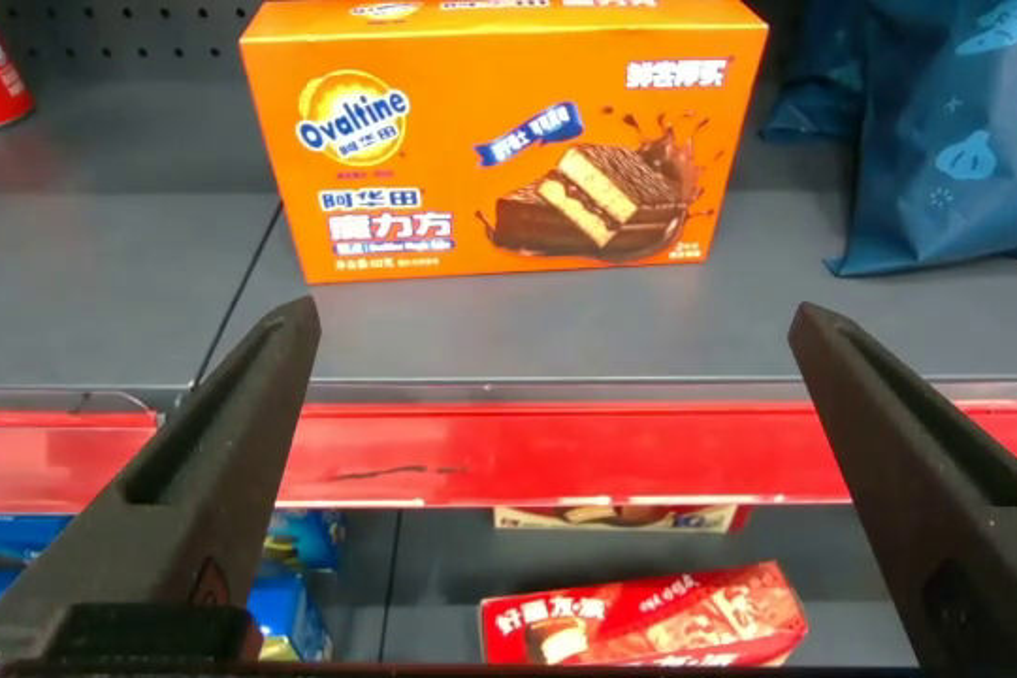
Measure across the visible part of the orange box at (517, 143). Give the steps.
Real span ≈ 18.6 cm
Endpoints: (266, 143), (737, 143)
Apparent span = 737 − 266 = 471 px
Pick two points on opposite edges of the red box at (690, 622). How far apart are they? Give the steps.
Real span ≈ 25.8 cm
Endpoints: (486, 650), (803, 608)
Apparent span = √((803 − 486)² + (650 − 608)²) = 320 px
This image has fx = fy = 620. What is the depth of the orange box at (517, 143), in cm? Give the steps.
Depth = focal length × real span ÷ apparent span = 620 × 18.6 ÷ 471 = 24.5 cm
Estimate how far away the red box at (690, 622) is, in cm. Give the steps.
Depth = focal length × real span ÷ apparent span = 620 × 25.8 ÷ 320 = 50.0 cm
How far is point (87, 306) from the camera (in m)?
0.258
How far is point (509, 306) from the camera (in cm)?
26.4
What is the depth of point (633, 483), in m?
0.243
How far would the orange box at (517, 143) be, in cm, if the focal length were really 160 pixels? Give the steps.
Depth = focal length × real span ÷ apparent span = 160 × 18.6 ÷ 471 = 6.3 cm
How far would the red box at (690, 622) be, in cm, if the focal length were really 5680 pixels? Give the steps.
Depth = focal length × real span ÷ apparent span = 5680 × 25.8 ÷ 320 = 457.9 cm
